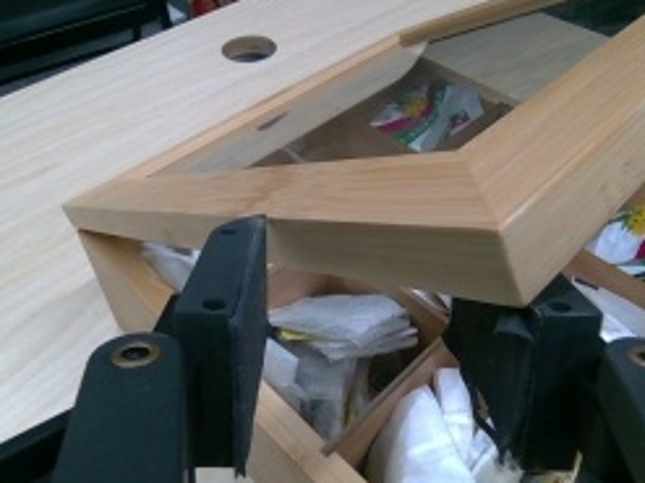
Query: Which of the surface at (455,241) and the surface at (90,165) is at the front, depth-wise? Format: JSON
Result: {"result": "surface at (455,241)"}
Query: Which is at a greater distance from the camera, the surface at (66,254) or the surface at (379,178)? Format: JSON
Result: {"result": "surface at (66,254)"}
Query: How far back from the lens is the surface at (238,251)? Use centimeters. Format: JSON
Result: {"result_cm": 9.0}
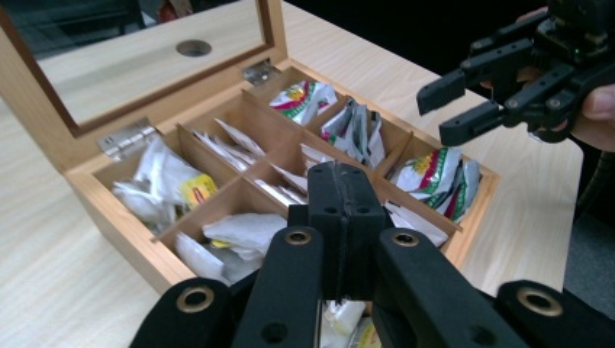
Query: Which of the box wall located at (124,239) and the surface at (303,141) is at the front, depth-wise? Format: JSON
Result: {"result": "box wall located at (124,239)"}
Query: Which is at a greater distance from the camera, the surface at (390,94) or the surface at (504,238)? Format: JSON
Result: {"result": "surface at (390,94)"}
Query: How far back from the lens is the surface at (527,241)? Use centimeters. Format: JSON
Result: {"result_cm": 31.5}
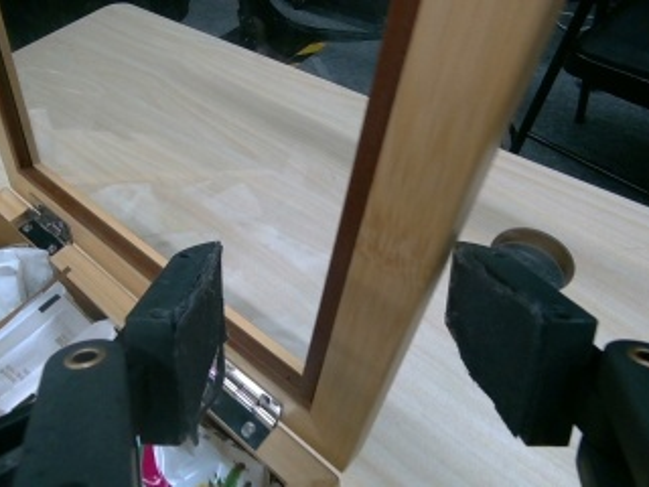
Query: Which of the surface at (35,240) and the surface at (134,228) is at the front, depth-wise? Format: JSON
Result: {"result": "surface at (35,240)"}
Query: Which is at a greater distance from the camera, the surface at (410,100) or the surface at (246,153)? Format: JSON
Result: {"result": "surface at (246,153)"}
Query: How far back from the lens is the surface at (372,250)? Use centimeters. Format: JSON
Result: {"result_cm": 9.9}
